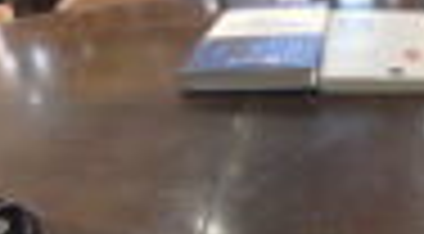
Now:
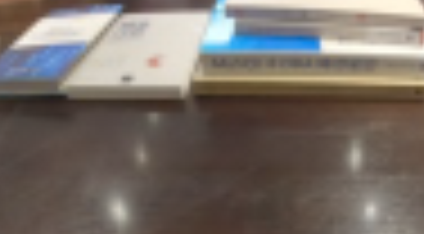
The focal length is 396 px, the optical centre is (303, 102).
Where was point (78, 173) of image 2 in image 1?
[395, 169]
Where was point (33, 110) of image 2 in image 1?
[279, 104]
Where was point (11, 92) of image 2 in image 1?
[235, 84]
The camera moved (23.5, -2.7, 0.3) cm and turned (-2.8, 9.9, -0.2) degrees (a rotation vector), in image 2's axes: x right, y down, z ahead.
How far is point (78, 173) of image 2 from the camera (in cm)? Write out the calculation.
Match in image 1: (395, 169)
Lens distortion: too large to triangulate
Depth ≈ 33.0 cm
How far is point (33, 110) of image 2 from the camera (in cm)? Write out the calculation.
Match in image 1: (279, 104)
Lens distortion: too large to triangulate
Depth ≈ 40.3 cm
